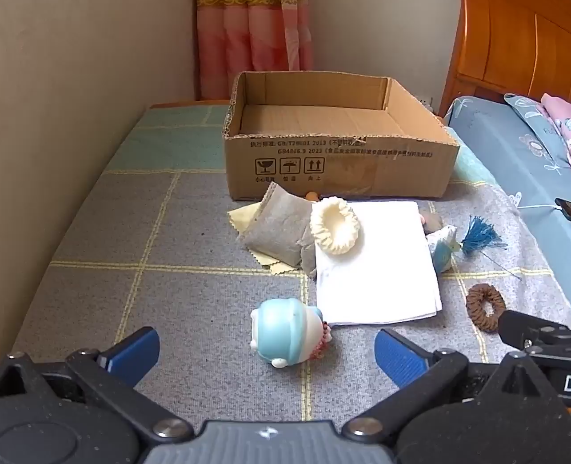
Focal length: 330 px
Input: Estimate the extra distance from the camera to point x=490, y=121 compared with point x=330, y=181.
Output: 562 millimeters.
Input: i need the depth for point x=223, y=338
Output: 234 millimeters.
Input: If I'm looking through this camera, how far away is point x=124, y=218?
Output: 325 millimeters.
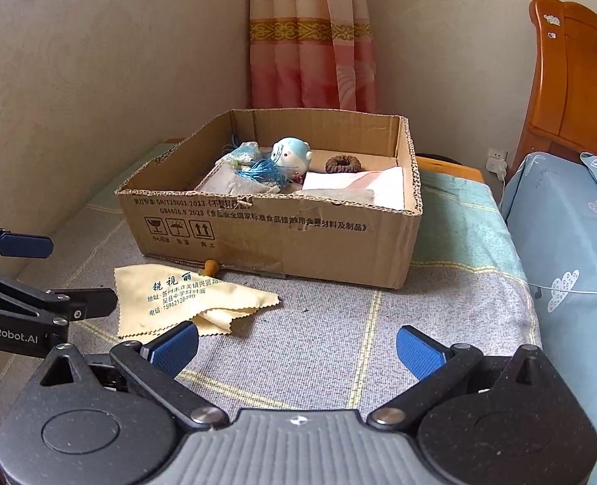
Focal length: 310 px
Input: Estimate the extra distance from the camera to point x=477, y=238 compared with point x=282, y=346.
Output: 78 millimeters.
Input: i need the depth for point x=537, y=127
Output: 747 millimeters.
Input: If I'm looking through this camera, how far away is point x=347, y=107?
Output: 796 millimeters.
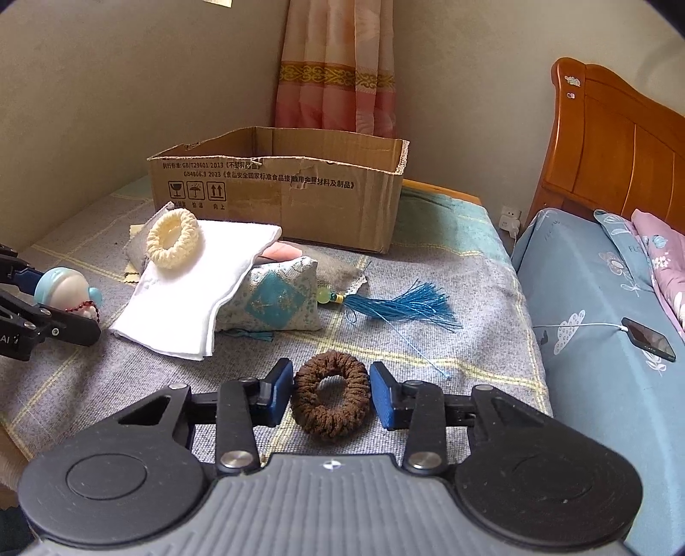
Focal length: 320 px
Input: Estimate the extra distance from the camera to point x=379, y=197 compared with point x=393, y=436.
Output: 105 millimeters.
Input: i need the depth for point x=594, y=374
Output: 430 millimeters.
Input: If I'm looking through this camera, how far away is point x=445, y=184?
Output: 1175 millimeters.
